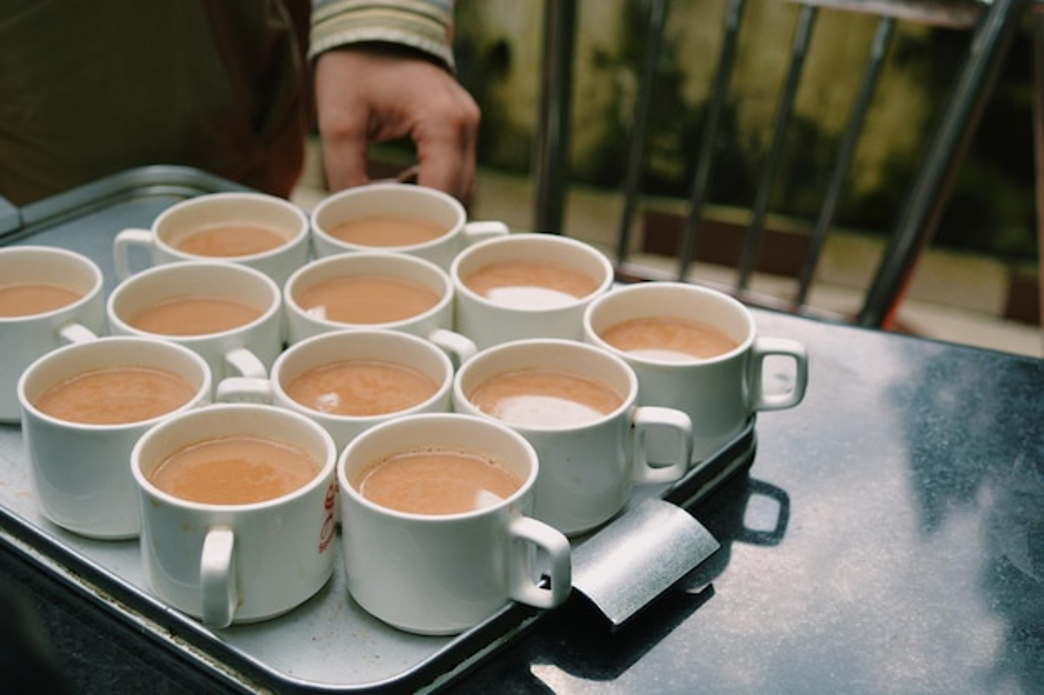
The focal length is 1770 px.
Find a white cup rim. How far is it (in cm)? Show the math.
Pixel: (209, 414)
Edge pixels: (130, 460), (336, 455)
Apparent size = sqrt((336 - 130)^2 + (460 - 455)^2) = 206 px
Actual size ≈ 8.7 cm
Depth = focal length * actual size / apparent size = 1770 * 8.7 / 206 = 74.8 cm
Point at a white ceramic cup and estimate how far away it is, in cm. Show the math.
Pixel: (582, 445)
Edge pixels: (479, 352), (667, 482)
Apparent size = sqrt((667 - 479)^2 + (482 - 352)^2) = 229 px
Actual size ≈ 10.3 cm
Depth = focal length * actual size / apparent size = 1770 * 10.3 / 229 = 79.6 cm
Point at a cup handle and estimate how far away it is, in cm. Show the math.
Pixel: (217, 577)
Edge pixels: (217, 625), (219, 529)
Apparent size = sqrt((219 - 217)^2 + (625 - 529)^2) = 96 px
Actual size ≈ 3.9 cm
Depth = focal length * actual size / apparent size = 1770 * 3.9 / 96 = 71.9 cm
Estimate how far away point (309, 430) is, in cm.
77.0
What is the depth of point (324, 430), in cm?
77.1
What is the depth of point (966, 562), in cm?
80.8
